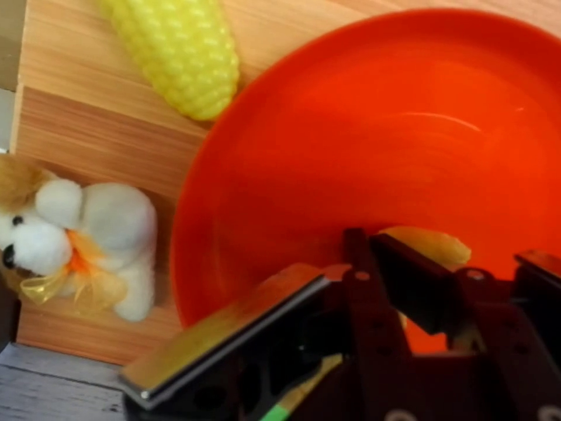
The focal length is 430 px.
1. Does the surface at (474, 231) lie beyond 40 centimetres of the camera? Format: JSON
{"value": false}
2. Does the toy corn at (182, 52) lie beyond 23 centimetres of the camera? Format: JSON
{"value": false}
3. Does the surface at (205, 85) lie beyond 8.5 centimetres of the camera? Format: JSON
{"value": true}
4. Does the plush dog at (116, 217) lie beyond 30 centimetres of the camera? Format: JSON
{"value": false}
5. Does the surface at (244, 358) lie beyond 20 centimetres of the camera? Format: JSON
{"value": false}
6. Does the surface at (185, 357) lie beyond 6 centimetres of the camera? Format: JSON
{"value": true}
